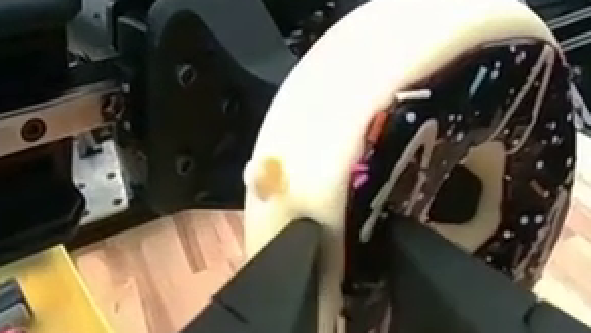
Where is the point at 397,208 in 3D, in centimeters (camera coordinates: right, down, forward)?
(1.6, 0.6, 10.3)

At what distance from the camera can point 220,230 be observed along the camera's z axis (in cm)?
56.5

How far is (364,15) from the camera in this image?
0.345 ft

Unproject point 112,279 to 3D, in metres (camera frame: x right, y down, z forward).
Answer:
(-0.147, 0.090, 0.536)

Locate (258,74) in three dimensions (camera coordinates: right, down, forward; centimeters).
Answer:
(-0.8, -2.1, 14.8)

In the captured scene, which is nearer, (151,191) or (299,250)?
(299,250)

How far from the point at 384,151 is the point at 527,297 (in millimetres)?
30

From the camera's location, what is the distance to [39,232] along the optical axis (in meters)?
0.156

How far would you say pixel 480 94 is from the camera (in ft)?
0.350

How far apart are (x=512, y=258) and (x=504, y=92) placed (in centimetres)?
3.9

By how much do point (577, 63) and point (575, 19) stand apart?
0.262 ft

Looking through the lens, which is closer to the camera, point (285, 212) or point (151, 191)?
point (285, 212)

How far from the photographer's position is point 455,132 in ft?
0.350

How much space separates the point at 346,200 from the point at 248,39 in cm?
6.7

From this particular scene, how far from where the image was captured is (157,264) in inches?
21.38

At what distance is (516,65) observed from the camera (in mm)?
110

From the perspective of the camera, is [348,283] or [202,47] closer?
[348,283]

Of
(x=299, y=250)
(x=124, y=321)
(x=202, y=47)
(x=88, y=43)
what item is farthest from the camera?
(x=124, y=321)

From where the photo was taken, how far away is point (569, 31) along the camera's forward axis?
70.6 cm

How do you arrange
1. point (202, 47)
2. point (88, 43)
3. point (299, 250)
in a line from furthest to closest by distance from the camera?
1. point (88, 43)
2. point (202, 47)
3. point (299, 250)

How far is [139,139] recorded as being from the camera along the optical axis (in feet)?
0.536

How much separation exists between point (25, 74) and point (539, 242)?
115 mm

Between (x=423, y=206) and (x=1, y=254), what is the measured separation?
98 millimetres
